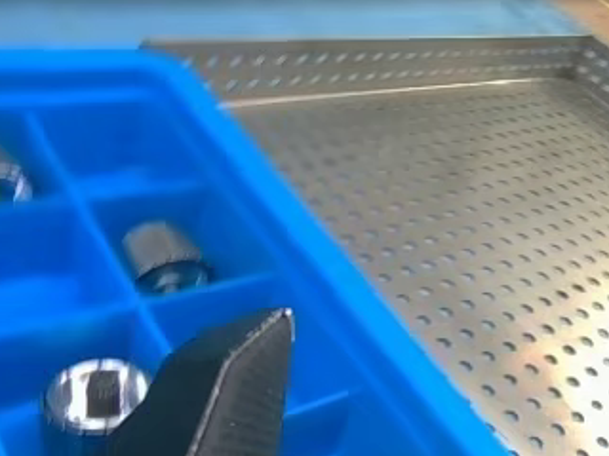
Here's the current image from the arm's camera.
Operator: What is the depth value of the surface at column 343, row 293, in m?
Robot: That's 0.243 m.
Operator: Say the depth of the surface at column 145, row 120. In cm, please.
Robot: The depth is 33.1 cm.
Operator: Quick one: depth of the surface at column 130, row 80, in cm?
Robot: 33.0 cm or so.
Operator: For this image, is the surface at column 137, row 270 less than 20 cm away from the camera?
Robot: Nope.
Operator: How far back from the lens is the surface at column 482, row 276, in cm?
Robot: About 36.2 cm.
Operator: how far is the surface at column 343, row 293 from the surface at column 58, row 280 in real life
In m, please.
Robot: Somewhere around 0.110 m.
